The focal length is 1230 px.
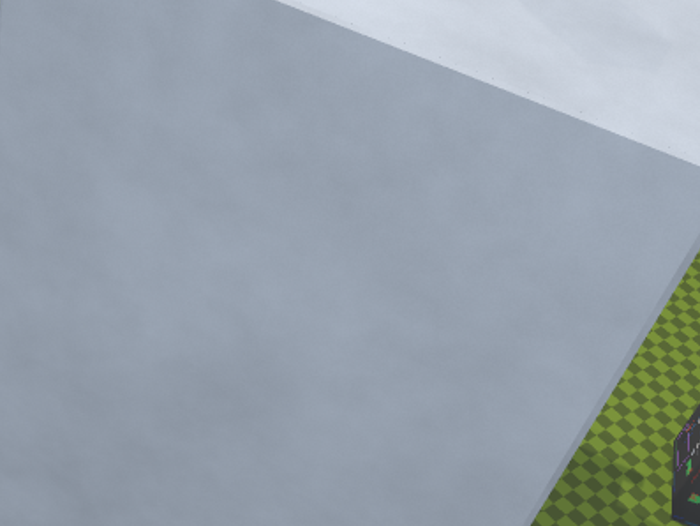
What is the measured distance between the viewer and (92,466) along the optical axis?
586 millimetres

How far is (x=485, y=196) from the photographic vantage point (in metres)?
0.43

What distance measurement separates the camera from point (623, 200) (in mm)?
410

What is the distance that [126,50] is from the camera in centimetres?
43.8

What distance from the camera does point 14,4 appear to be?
1.451ft
